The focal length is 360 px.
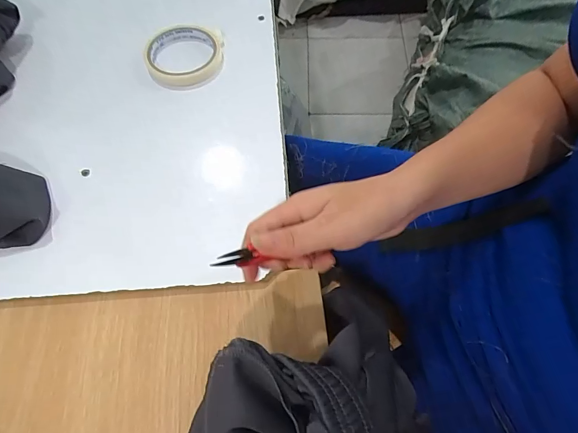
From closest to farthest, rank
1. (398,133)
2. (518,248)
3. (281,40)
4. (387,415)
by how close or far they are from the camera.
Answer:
(387,415), (518,248), (398,133), (281,40)

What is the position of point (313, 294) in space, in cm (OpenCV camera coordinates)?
(2.3, 7.5, 34.1)

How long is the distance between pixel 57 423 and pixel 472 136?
1.376ft

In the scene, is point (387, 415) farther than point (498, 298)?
No

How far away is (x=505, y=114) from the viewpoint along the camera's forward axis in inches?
12.12

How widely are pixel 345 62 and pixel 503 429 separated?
4.793 ft

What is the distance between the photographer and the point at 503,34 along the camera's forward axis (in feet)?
3.04

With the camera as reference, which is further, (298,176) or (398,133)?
(398,133)

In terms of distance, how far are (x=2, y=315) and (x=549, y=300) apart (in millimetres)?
461

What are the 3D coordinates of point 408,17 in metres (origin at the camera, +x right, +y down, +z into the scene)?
(0.517, -0.864, 1.558)

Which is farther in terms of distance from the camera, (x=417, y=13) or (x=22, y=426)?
(x=417, y=13)

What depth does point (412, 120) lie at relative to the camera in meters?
0.98

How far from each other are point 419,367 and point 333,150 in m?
0.28

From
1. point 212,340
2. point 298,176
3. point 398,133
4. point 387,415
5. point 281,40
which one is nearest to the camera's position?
point 387,415

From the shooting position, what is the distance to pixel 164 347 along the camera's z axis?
0.32 meters

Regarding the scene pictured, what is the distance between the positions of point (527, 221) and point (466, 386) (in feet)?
0.49

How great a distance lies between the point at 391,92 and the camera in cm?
147.3

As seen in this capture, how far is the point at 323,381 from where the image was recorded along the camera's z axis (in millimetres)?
237

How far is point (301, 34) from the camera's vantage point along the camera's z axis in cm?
156.0

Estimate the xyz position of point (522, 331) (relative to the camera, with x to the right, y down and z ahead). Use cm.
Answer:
(17.9, 8.9, 27.6)

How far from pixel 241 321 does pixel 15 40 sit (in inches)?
18.42

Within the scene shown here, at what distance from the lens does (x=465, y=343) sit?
31.5 centimetres

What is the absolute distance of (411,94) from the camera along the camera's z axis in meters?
1.05
